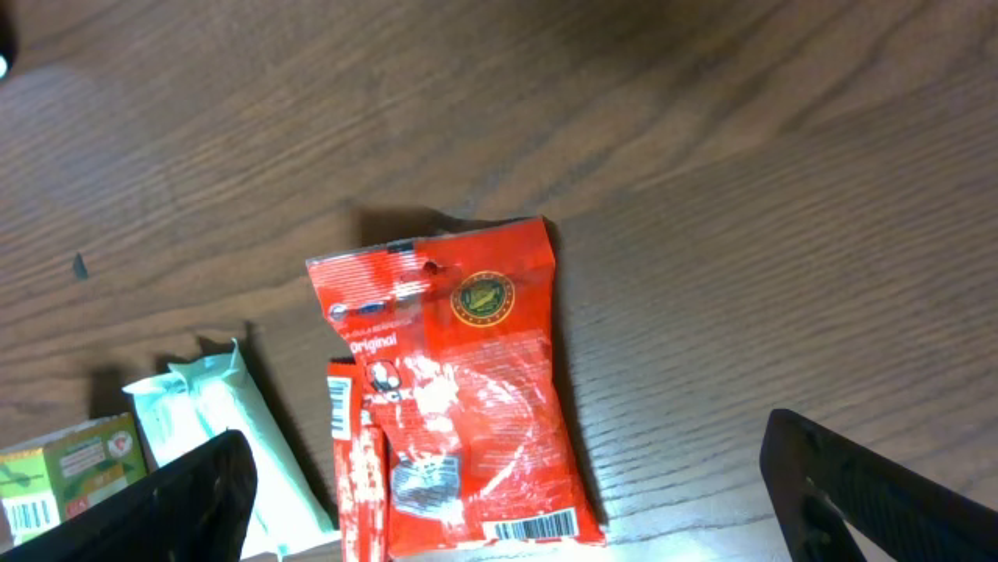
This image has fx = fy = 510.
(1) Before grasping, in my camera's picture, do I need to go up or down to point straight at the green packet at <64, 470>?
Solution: Down
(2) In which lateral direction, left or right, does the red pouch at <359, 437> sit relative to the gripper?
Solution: Left
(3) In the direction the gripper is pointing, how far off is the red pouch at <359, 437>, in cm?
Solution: About 13.8 centimetres
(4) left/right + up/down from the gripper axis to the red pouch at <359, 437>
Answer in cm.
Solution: 7.3 centimetres left, then 11.8 centimetres down
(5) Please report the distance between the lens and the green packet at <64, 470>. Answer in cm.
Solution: About 27.3 centimetres
